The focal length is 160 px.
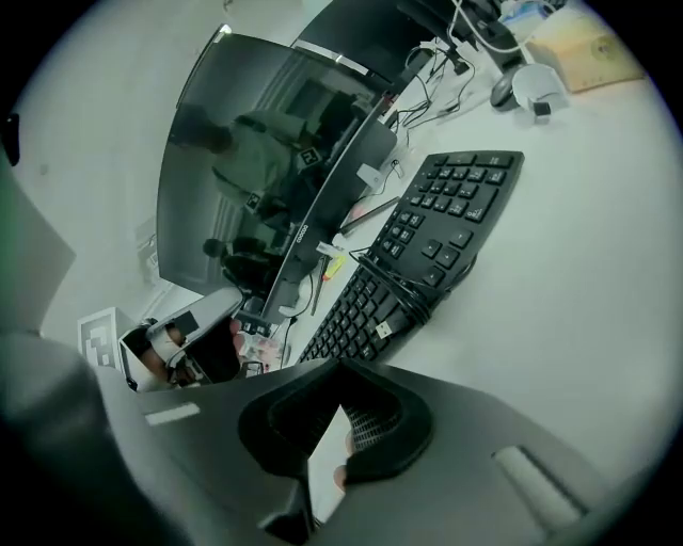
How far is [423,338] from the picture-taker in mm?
129

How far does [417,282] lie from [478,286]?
0.049 meters

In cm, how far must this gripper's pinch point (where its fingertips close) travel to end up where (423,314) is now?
7.8

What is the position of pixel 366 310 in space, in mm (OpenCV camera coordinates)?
(28, 39, 179)

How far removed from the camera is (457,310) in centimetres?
11.1

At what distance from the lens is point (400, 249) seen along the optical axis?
0.161m

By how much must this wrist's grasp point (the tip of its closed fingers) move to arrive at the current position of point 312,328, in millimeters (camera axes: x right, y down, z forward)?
(-68, 78, 280)

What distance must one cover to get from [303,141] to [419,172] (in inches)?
8.08

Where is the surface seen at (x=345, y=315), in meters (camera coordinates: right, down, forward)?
(0.004, 0.053, 0.216)

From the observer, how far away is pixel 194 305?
12.0cm

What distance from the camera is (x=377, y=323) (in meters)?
0.159

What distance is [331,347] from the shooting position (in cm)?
21.9

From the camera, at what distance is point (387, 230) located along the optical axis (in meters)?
0.192

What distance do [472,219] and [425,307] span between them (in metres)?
0.079

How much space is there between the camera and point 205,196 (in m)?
0.253

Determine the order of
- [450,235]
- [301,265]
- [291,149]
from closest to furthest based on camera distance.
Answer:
1. [450,235]
2. [291,149]
3. [301,265]

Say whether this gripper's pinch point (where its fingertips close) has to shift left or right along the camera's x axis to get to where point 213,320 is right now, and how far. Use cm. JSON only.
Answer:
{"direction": "left", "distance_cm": 11.7}

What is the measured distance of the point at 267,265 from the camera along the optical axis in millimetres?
376

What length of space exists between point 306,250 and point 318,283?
0.090 meters

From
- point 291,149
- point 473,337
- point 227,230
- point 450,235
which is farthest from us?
point 227,230

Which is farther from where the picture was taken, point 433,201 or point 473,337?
point 433,201

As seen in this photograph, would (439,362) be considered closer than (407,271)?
Yes

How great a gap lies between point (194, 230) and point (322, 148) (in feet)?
1.092

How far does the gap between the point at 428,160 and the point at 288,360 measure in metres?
0.574

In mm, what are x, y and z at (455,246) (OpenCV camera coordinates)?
(88, -23, 110)

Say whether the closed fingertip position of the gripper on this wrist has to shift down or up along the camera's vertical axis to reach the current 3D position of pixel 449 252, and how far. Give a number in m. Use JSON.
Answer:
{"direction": "up", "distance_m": 0.072}
